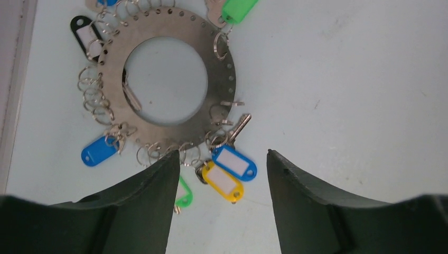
<question>0.04 m wide hole, the yellow tag seen at (218,178) pass or not
Reply YES or NO.</question>
<answer>YES.</answer>
<question>Could you estimate how far the yellow tag seen at (218,178) is from the camera? Use a full sentence.</question>
<answer>The distance between the lens and the yellow tag seen at (218,178) is 0.229 m.</answer>
<question>Distance from the green tag seen at (232,10) to the yellow tag seen at (218,178)? Use a full sentence.</question>
<answer>distance from the yellow tag seen at (218,178) to the green tag seen at (232,10) is roughly 0.159 m</answer>
